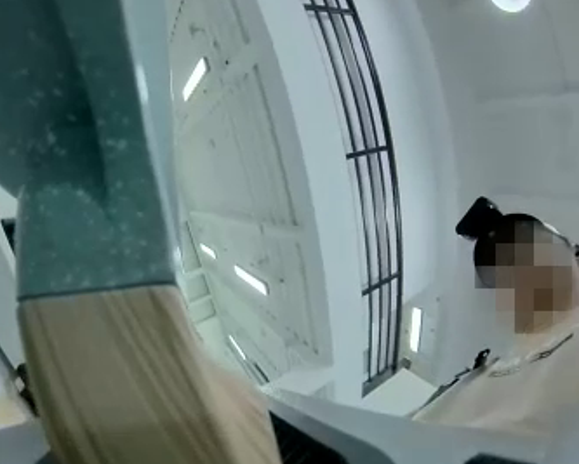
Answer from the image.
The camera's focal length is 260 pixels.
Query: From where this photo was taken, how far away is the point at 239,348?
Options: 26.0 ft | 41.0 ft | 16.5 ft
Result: 16.5 ft
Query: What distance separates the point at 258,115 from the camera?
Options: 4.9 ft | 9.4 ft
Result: 9.4 ft
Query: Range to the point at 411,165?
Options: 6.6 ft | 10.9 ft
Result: 10.9 ft
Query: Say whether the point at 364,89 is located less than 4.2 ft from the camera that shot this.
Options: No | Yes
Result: No
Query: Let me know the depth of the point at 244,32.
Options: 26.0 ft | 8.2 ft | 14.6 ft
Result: 8.2 ft
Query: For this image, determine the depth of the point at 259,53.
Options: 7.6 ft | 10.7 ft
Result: 7.6 ft
